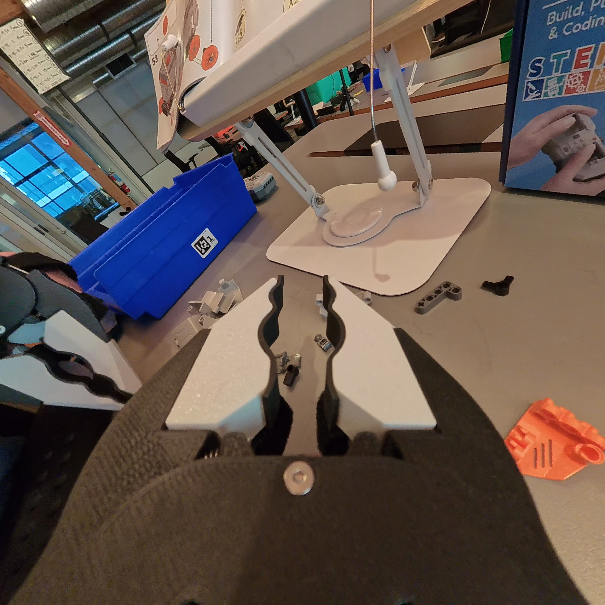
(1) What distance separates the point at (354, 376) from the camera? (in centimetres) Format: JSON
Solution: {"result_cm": 8}
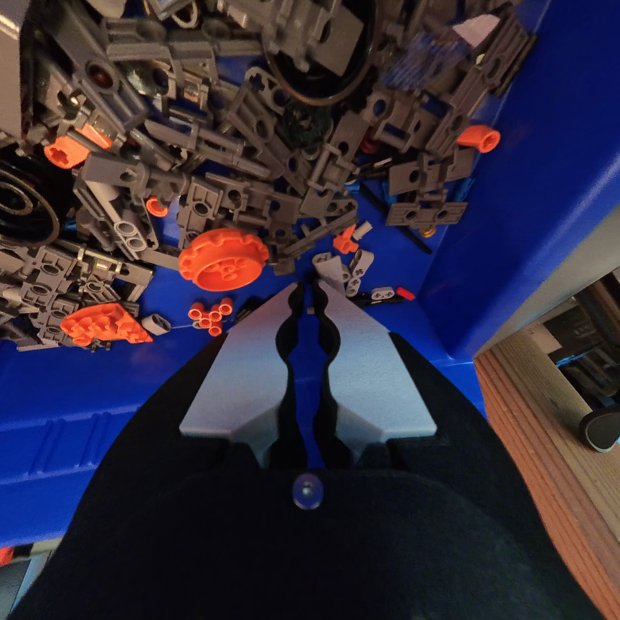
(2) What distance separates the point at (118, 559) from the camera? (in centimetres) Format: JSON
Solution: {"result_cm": 4}
